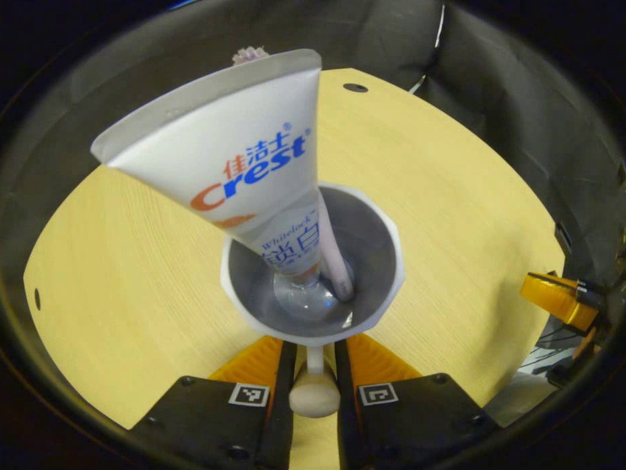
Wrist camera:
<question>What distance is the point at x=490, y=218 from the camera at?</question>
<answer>0.27 meters</answer>
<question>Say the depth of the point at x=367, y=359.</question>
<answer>0.09 meters</answer>
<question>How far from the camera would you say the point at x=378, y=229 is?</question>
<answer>0.11 meters</answer>
